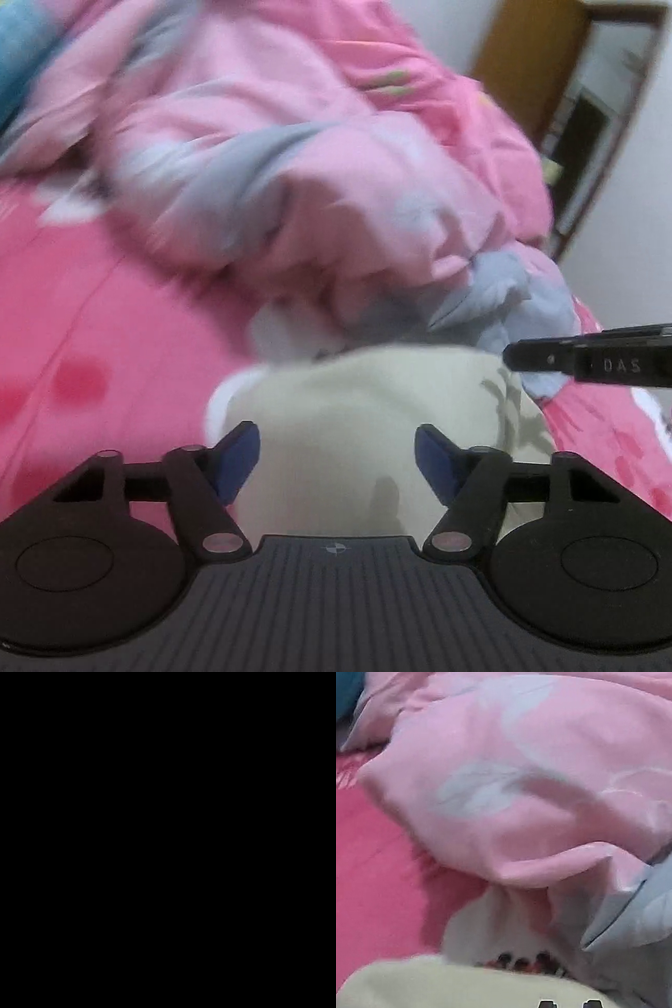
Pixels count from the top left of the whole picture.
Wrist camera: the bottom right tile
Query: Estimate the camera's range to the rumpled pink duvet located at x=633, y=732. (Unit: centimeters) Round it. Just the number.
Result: 18
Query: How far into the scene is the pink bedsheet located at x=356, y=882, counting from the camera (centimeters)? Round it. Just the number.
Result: 39
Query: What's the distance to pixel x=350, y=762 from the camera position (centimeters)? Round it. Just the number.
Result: 66
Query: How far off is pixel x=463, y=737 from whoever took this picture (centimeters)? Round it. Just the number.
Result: 20
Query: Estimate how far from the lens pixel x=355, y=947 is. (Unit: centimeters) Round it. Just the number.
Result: 32
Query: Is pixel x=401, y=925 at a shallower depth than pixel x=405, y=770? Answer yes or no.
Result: no
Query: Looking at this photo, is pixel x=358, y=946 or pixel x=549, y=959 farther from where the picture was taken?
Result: pixel x=358, y=946
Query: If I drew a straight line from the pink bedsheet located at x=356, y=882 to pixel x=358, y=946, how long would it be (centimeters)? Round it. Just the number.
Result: 9
